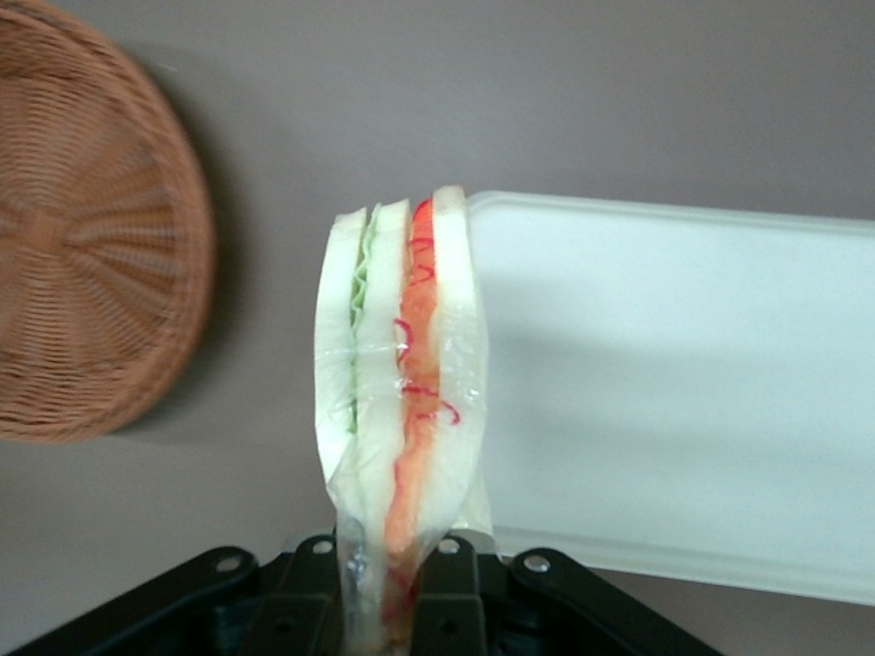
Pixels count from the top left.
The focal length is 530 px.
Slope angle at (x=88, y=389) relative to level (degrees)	51 deg
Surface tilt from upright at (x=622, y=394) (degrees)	90 deg
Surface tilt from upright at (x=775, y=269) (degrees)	90 deg
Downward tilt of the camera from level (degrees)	78 deg
